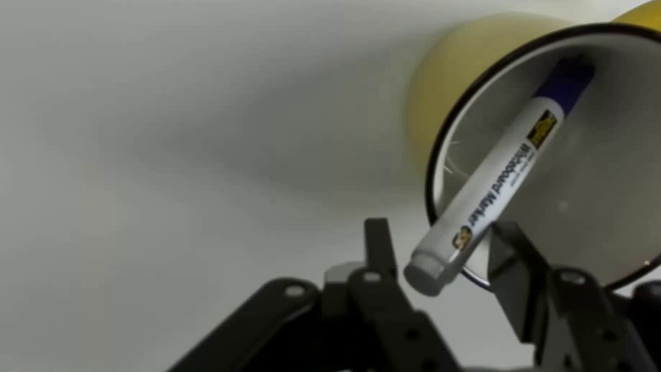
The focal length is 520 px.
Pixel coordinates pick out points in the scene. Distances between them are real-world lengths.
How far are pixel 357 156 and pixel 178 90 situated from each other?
8.9 cm

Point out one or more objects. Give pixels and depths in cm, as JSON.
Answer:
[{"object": "white marker", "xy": [499, 174], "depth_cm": 16.4}, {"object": "yellow cup", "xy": [451, 72], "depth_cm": 20.4}]

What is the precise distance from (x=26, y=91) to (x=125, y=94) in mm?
43

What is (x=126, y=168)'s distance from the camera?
257 mm

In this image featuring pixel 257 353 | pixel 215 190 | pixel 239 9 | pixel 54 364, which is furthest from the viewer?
pixel 54 364

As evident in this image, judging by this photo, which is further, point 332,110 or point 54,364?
point 54,364

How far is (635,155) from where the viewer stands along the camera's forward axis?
18.3 centimetres

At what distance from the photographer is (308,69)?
0.239 metres

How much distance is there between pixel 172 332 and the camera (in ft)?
0.347

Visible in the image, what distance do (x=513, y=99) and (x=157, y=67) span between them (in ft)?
0.515

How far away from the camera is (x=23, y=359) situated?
1.006 feet

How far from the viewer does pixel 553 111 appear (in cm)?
18.1

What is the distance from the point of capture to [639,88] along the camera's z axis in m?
0.175

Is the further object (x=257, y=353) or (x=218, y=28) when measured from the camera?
(x=218, y=28)

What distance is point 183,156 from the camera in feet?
0.838

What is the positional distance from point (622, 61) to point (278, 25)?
13.6cm

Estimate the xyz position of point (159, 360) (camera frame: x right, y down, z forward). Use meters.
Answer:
(-0.032, 0.032, 0.098)

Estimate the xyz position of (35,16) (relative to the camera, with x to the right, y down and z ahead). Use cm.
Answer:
(-12.4, -7.1, 22.6)
